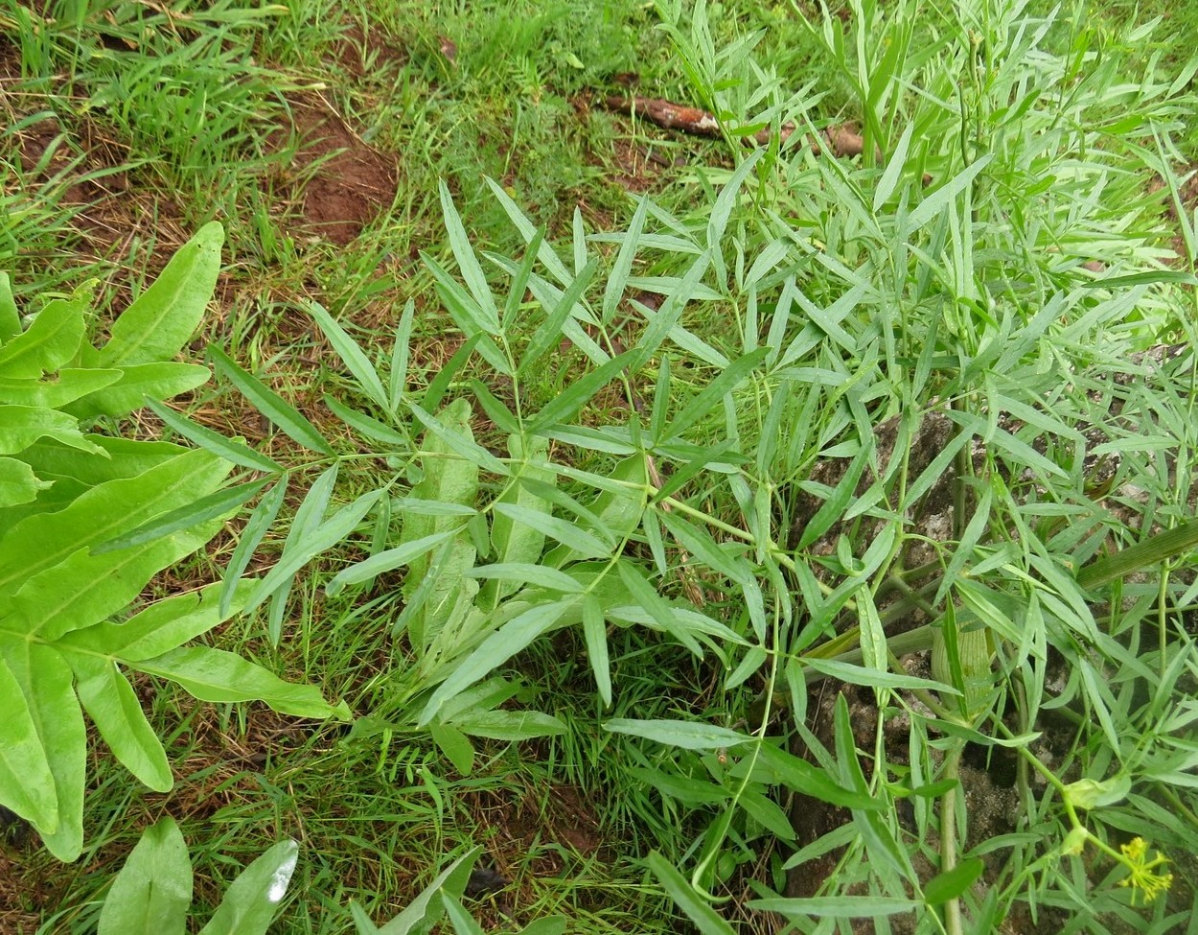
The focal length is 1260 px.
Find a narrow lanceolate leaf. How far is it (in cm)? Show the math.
Position in the image: (421, 524)
Opposite edges: (426, 643), (456, 399)
Span in the image = √((456 − 426)² + (643 − 399)²) = 246 px
Physical span ≈ 14.9 cm
Distance from the camera = focal length × physical span / span in the image = 1260 × 14.9 / 246 = 76.3 cm
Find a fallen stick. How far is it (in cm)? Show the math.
Position in the image: (712, 126)
Opposite edges: (604, 105), (880, 154)
Span in the image = √((880 − 604)² + (154 − 105)²) = 280 px
Physical span ≈ 25.1 cm
Distance from the camera = focal length × physical span / span in the image = 1260 × 25.1 / 280 = 113.0 cm
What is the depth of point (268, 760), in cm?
82.1
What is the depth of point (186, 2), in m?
0.955
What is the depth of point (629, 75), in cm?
113.7
